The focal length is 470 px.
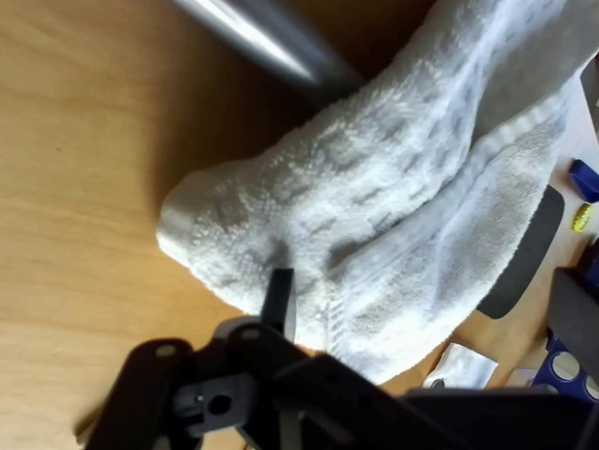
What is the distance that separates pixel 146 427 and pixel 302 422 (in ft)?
0.10

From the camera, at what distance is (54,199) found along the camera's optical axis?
0.458ft

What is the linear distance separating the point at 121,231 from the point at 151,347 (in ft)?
0.20

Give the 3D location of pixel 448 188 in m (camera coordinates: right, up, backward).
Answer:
(0.067, 0.016, -0.209)

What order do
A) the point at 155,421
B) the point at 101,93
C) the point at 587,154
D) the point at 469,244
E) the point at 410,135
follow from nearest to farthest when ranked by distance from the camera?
the point at 155,421 → the point at 101,93 → the point at 410,135 → the point at 469,244 → the point at 587,154

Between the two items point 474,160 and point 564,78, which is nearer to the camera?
point 474,160

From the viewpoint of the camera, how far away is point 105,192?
0.487 ft

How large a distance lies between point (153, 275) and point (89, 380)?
0.138 ft

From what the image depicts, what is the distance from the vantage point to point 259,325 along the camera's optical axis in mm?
118

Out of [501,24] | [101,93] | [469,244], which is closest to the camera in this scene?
[101,93]

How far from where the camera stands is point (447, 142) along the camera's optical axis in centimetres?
19.1

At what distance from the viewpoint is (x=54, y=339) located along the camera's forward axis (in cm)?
15.6

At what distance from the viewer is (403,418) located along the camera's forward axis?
77 mm

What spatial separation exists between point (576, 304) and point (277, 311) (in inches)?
3.50

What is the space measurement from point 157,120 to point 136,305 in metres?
0.07

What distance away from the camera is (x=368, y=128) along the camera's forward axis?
0.483 feet

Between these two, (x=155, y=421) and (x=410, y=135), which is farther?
(x=410, y=135)

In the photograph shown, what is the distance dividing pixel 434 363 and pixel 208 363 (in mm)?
290

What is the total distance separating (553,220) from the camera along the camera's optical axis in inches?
11.60

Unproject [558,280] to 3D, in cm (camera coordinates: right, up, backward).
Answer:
(8.5, -1.8, -15.0)

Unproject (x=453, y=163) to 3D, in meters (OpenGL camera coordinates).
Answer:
(0.067, 0.027, -0.202)

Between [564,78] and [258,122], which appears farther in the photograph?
[564,78]

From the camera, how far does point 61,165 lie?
0.450 ft
